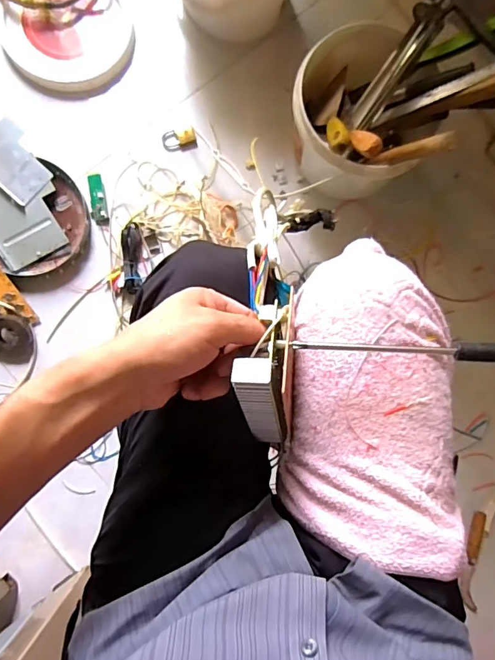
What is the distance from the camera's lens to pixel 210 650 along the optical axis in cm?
25.8

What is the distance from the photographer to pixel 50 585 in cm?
75.2

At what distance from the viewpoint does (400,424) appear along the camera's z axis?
36.8 centimetres

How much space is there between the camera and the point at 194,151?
0.843 meters

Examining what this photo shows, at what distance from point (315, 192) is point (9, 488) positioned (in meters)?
0.689

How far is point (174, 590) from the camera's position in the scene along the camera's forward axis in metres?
0.364

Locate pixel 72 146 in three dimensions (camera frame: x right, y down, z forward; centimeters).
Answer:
(-29.8, -31.2, 81.9)

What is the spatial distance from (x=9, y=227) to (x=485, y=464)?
0.947 m

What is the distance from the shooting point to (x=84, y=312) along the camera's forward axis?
80.5cm

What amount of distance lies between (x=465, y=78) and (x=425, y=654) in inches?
28.05

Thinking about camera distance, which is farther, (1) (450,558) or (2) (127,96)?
(2) (127,96)

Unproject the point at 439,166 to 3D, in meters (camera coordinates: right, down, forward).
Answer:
(0.365, -0.307, 0.867)

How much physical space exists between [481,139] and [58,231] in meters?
0.786

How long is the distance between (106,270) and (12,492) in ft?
1.856

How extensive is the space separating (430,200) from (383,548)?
0.707 metres

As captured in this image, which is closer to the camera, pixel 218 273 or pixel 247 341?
pixel 247 341

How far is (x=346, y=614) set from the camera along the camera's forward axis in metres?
0.312

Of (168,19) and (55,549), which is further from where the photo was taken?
(168,19)

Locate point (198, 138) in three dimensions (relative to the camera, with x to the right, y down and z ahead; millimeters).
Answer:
(-85, -337, 840)

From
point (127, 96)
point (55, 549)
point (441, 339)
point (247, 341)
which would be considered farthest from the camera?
point (127, 96)

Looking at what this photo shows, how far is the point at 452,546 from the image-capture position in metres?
0.354

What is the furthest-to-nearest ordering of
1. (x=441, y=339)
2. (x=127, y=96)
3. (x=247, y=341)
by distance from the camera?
(x=127, y=96) → (x=441, y=339) → (x=247, y=341)

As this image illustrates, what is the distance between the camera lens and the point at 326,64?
80.5 cm
